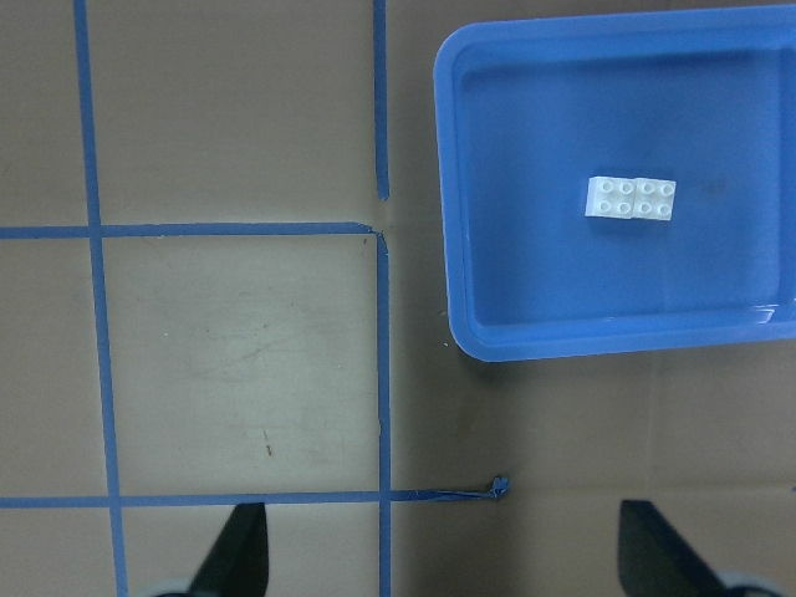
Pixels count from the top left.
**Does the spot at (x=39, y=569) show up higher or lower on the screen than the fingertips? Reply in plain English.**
In the picture, the spot at (x=39, y=569) appears lower than the fingertips.

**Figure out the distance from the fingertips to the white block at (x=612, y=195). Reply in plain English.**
My estimate: 372 millimetres.

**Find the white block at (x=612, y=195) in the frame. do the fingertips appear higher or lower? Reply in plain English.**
In the frame, the fingertips appear lower than the white block at (x=612, y=195).

